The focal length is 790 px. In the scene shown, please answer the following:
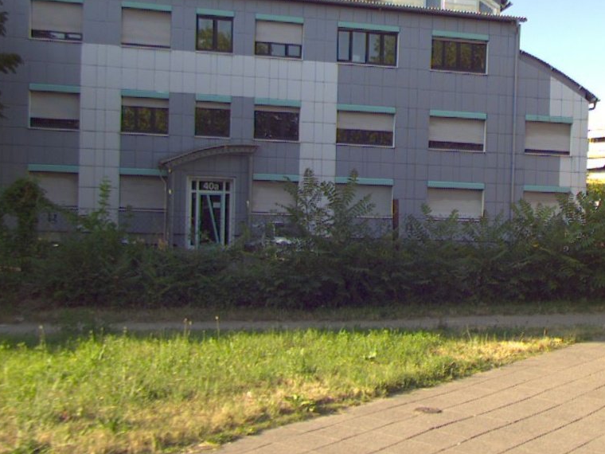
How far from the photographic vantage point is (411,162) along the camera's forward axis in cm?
3447

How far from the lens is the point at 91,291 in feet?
39.5

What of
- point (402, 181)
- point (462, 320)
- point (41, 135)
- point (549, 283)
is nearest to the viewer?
point (462, 320)

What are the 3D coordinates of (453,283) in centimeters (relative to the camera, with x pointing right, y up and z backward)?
(251, -89, -1284)

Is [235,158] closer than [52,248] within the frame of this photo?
No

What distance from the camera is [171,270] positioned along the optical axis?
1279 centimetres

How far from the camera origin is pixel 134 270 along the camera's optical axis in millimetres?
12893

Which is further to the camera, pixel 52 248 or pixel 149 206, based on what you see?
pixel 149 206

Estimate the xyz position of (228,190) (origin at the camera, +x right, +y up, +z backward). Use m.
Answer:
(-2.99, 1.47, -33.62)

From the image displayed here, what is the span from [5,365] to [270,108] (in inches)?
1088

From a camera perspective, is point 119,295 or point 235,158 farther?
point 235,158

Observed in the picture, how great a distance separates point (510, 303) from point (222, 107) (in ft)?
91.9

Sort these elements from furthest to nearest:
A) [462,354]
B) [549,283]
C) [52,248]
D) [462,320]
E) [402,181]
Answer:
[402,181] → [549,283] → [52,248] → [462,320] → [462,354]

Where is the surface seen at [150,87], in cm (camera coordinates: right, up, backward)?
(-606, 542, -3273)

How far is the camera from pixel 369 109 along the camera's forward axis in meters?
34.4

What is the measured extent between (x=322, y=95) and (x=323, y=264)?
879 inches

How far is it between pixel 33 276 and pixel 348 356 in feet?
22.0

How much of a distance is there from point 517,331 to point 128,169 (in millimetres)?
25479

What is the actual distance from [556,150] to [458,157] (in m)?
4.73

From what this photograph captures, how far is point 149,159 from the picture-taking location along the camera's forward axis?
3276 cm

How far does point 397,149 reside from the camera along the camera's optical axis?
3436 centimetres

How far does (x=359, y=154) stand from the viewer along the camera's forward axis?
34116mm

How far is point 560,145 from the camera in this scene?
35799mm
